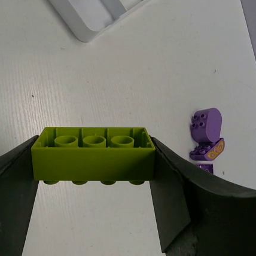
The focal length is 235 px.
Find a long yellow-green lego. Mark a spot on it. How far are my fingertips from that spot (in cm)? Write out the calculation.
Where the fingertips would meet: at (94, 142), depth ≈ 14.9 cm
Long yellow-green lego: at (92, 161), depth ≈ 12.2 cm
Ahead = object depth - fingertip depth = 12.2 - 14.9 = -2.7 cm
Right of the fingertips ≈ 0.0 cm
Down from the fingertips ≈ 0.7 cm
Total distance = √(ahead² + right² + down²) = √((-2.7)² + 0.0² + 0.7²) = 2.8 cm
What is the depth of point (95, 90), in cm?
34.4
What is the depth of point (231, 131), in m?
0.483
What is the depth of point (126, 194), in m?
0.343
